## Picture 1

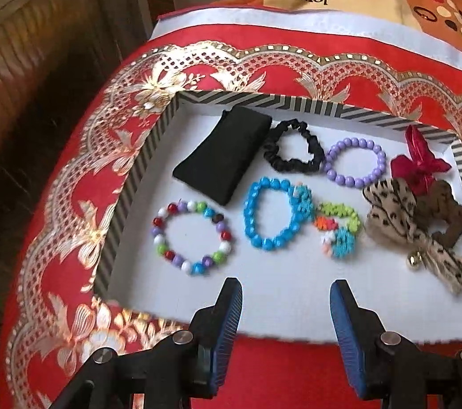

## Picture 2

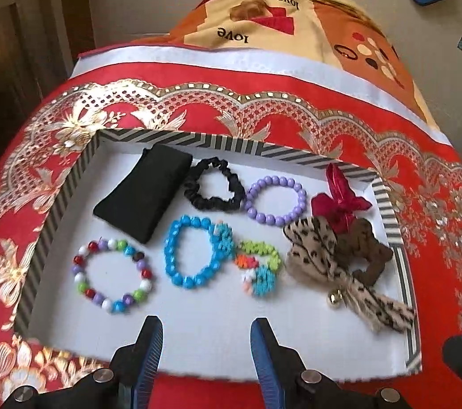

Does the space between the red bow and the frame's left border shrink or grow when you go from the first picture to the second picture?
Shrink.
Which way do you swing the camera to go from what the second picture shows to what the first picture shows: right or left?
Left.
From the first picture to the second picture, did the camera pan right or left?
Right.
